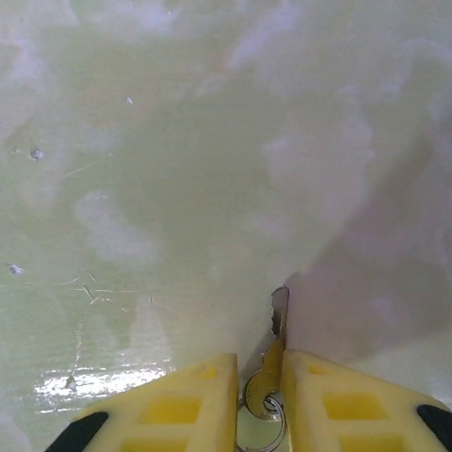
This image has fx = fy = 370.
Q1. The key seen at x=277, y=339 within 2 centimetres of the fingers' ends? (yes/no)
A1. Yes

